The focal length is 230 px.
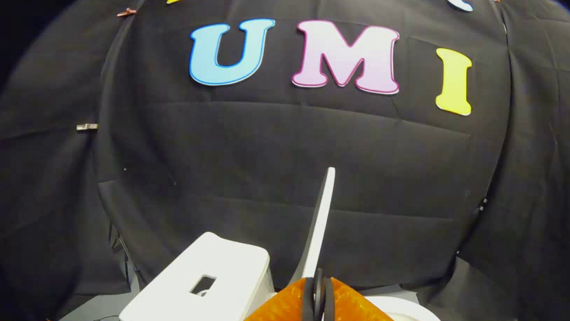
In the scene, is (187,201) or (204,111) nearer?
(204,111)

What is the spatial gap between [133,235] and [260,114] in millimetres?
1134

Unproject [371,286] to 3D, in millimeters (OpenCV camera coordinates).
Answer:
(470, 819, 1019)

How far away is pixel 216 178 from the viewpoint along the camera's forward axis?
36.32 inches

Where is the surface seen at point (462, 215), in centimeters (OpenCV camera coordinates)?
(81.1, 27.2, 77.1)

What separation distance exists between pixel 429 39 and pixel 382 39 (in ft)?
0.684

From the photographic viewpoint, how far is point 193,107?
86.9 cm

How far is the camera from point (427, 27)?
62.9 cm

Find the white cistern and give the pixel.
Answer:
[197, 291]

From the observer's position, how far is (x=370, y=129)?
780 millimetres

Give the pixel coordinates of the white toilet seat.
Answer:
(418, 319)

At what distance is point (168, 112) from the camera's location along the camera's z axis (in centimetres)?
88.8

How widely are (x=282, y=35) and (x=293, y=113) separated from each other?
14.92 inches

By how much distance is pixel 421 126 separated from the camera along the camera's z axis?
0.736 m

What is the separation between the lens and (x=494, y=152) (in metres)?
0.668

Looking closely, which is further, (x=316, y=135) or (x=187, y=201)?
(x=187, y=201)

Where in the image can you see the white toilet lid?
(321, 225)

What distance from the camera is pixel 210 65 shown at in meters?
0.825

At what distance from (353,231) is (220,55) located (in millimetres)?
1019

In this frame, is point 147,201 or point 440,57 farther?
point 147,201
